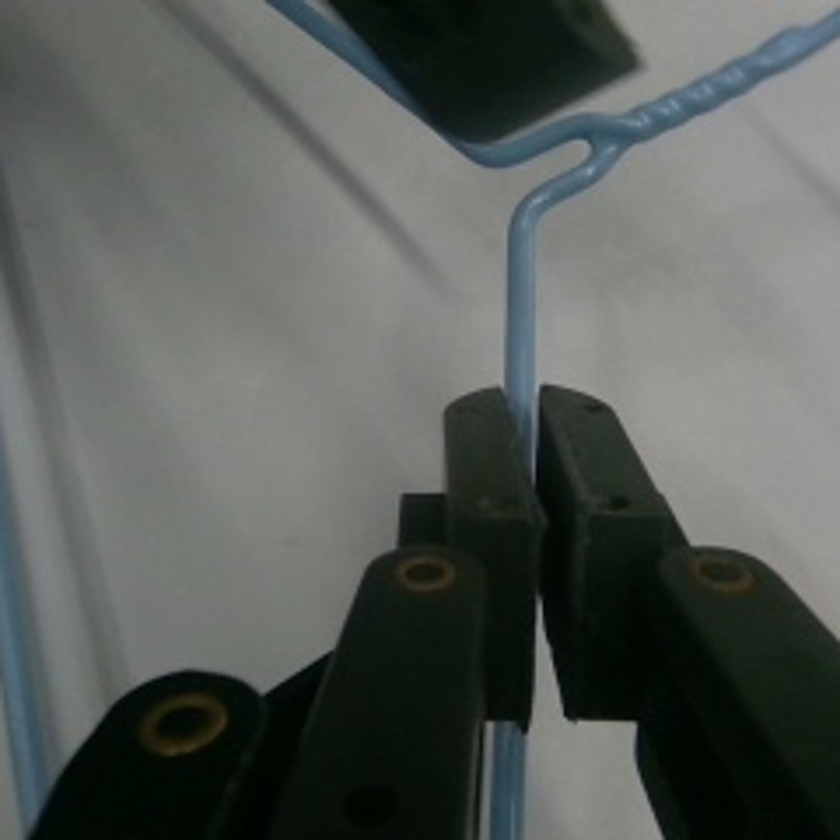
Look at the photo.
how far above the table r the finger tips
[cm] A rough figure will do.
3 cm
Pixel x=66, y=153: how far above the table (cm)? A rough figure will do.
0 cm
